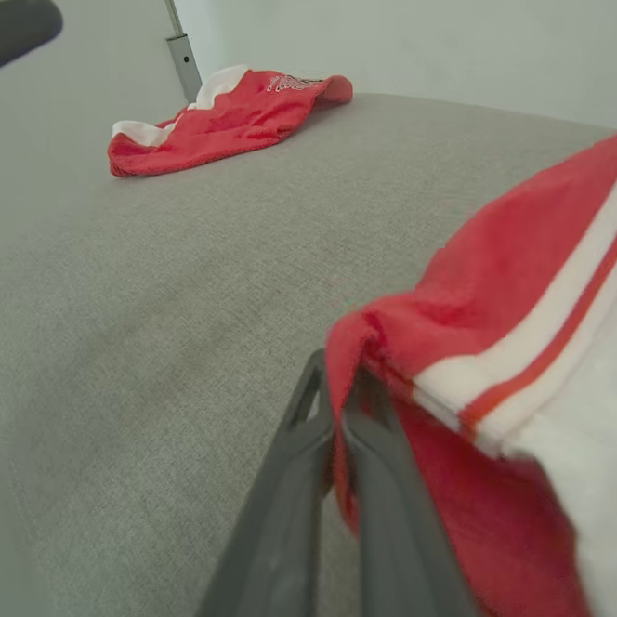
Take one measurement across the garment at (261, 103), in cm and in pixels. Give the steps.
Actual size ~ 25.5 cm
Edge pixels: (108, 145), (348, 80)
Apparent size = sqrt((348 - 108)**2 + (145 - 80)**2) = 249 px
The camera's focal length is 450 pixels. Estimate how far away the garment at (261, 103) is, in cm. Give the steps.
Distance from the camera = focal length * actual size / apparent size = 450 * 25.5 / 249 = 46.1 cm
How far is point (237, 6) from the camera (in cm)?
88.0
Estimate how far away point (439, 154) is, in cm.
32.8
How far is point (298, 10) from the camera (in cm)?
77.5
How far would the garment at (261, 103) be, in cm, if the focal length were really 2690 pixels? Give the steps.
Distance from the camera = focal length * actual size / apparent size = 2690 * 25.5 / 249 = 275.5 cm
